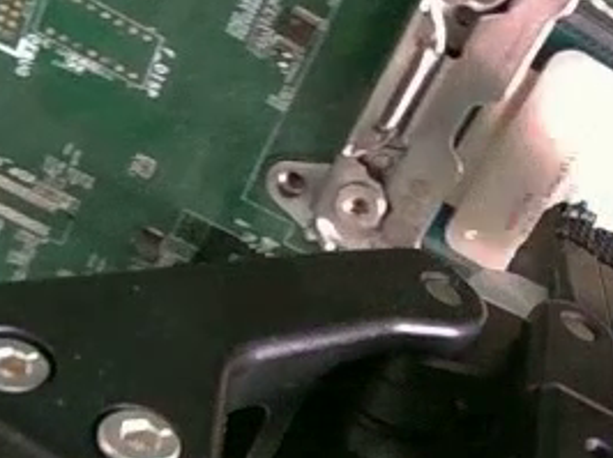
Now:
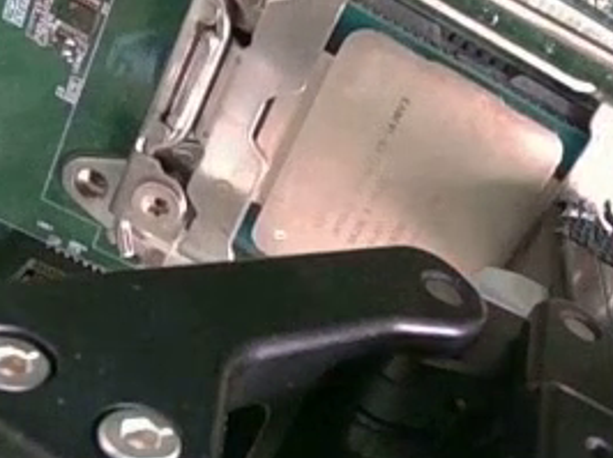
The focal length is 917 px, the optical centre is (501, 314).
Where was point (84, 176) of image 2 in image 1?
[283, 178]
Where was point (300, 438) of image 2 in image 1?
on the gripper
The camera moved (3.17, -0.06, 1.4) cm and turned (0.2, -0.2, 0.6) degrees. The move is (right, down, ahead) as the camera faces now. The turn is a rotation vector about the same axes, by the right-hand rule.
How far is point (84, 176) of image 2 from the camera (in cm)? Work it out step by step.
Match in image 1: (283, 178)
Lens distortion: small
With the camera's turn undone = (283, 178) rotated by (-0.2, 0.2, -0.6) degrees = (285, 184)
Disparity in x = 285 - 84 = 201 px
Pixels from centre = 285 - 501 = -216 px
Depth = (focal length × move right - pixels from centre × move ahead) / disparity = (917 × 3.17 - (-216) × 1.4) / 201 = (2906.89 - (-302.4)) / 201 = 3209.29 / 201 = 16.0 cm
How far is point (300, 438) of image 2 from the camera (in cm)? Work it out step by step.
Match in image 1: it moves with the camera, so can't triangulate
Depth ≈ 10.7 cm
